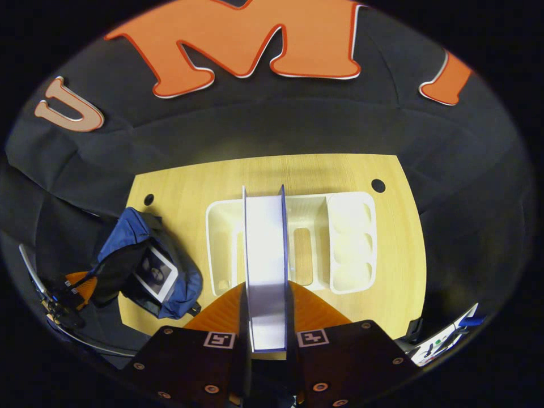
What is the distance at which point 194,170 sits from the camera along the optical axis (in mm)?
640

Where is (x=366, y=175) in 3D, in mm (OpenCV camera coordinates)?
(339, -114, 577)

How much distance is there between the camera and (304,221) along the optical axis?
20.10 inches

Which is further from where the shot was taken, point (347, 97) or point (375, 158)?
point (375, 158)

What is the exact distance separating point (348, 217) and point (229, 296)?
11.33 inches

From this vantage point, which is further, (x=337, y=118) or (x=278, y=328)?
(x=337, y=118)

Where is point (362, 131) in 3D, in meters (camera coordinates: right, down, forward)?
(0.249, -0.225, 0.415)

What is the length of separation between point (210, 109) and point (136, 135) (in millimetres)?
249

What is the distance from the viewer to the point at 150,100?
0.834 ft

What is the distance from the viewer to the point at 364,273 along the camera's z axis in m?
0.321

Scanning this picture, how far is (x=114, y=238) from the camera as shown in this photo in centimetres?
42.3

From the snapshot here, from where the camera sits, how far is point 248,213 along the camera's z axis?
5.78 inches

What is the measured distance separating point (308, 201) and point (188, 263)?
408 millimetres

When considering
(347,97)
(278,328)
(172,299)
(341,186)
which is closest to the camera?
(278,328)

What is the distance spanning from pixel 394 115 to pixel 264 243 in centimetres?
44.1

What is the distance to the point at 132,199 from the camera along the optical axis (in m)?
0.622

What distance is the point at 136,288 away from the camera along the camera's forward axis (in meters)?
0.412

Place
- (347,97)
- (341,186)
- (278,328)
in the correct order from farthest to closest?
(341,186) → (347,97) → (278,328)

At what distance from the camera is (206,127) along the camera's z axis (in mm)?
391

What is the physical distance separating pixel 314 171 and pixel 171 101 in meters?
0.486

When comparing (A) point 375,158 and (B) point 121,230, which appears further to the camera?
(A) point 375,158

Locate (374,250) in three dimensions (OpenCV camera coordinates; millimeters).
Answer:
(210, 105, 316)

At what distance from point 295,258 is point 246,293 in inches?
15.18
